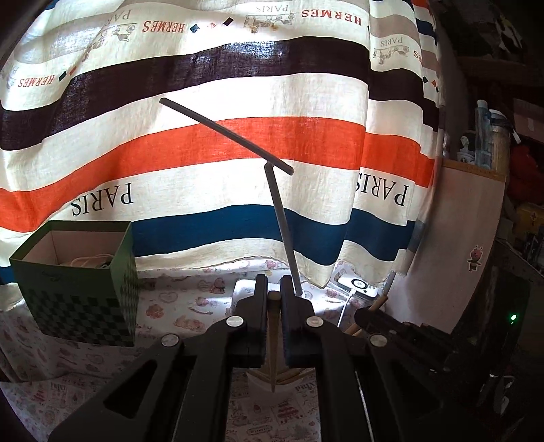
pixel (434, 215) to pixel (102, 291) straight line (centimeters): 55.9
sensor-to-pixel (365, 257) distance (centimeters): 34.8
pixel (424, 342) range from camera (centimeters): 13.7
